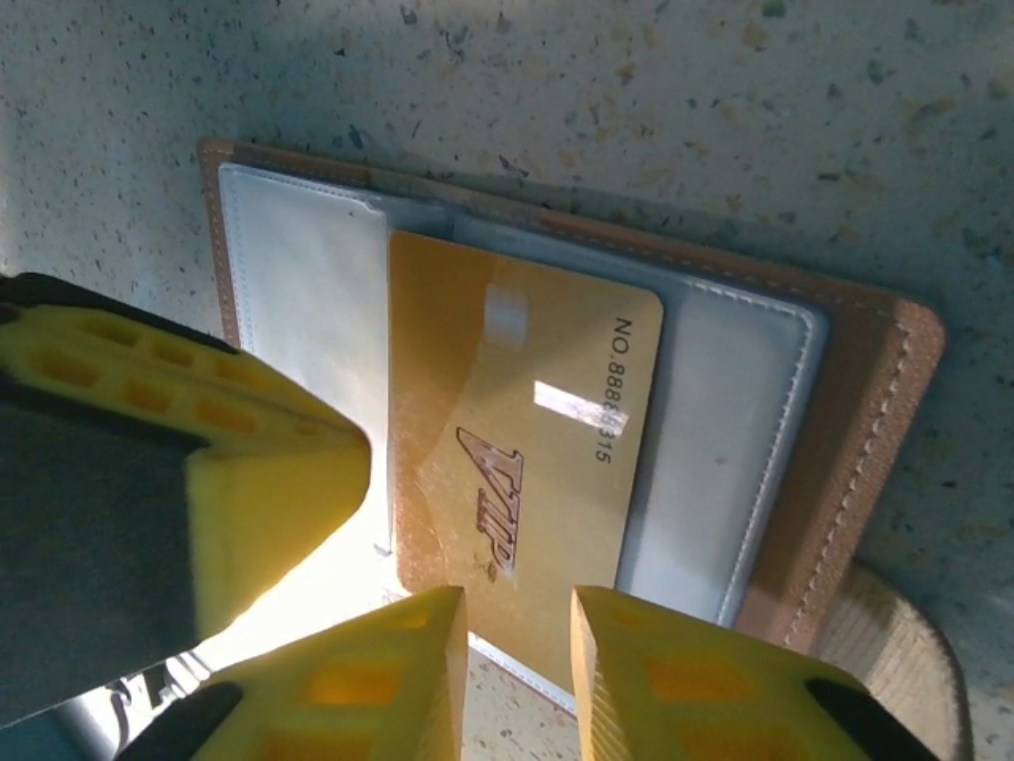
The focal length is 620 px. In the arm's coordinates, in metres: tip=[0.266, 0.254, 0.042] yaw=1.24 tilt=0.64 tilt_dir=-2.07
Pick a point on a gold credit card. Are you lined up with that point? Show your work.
Gold credit card: pixel (515, 460)
Where the gripper would land if it went straight down: (592, 546)
Gap right in the picture ≈ -0.016 m
Gap up in the picture ≈ 0.013 m
Picture right, in the arm's axes = (cos(yaw), sin(yaw)) = (cos(1.24), sin(1.24)) = (0.325, 0.946)
Picture up, in the arm's axes = (-sin(yaw), cos(yaw)) = (-0.946, 0.325)
Move = gap right * picture right + gap up * picture up = -0.016 * (0.325, 0.946) + 0.013 * (-0.946, 0.325) = (-0.017, -0.011) m
Goal = tip + move = (0.266, 0.254) + (-0.017, -0.011) = (0.249, 0.243) m
Length of the move = sqrt((-0.017)^2 + (-0.011)^2) = 0.02025 m
Lined up (within 0.02 m)? 0.02025 >= 0.02, so no
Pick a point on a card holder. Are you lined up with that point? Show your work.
Card holder: pixel (869, 397)
Where the gripper would land if it went straight down: (592, 546)
Gap right in the picture ≈ 0.037 m
Gap up in the picture ≈ 0.036 m
Picture right, in the arm's axes = (cos(yaw), sin(yaw)) = (cos(1.24), sin(1.24)) = (0.325, 0.946)
Picture up, in the arm's axes = (-sin(yaw), cos(yaw)) = (-0.946, 0.325)
Move = gap right * picture right + gap up * picture up = 0.037 * (0.325, 0.946) + 0.036 * (-0.946, 0.325) = (-0.022, 0.047) m
Goal = tip + move = (0.266, 0.254) + (-0.022, 0.047) = (0.244, 0.301) m
Length of the move = sqrt((-0.022)^2 + 0.047^2) = 0.052 m
Lined up (within 0.02 m)? 0.052 >= 0.02, so no
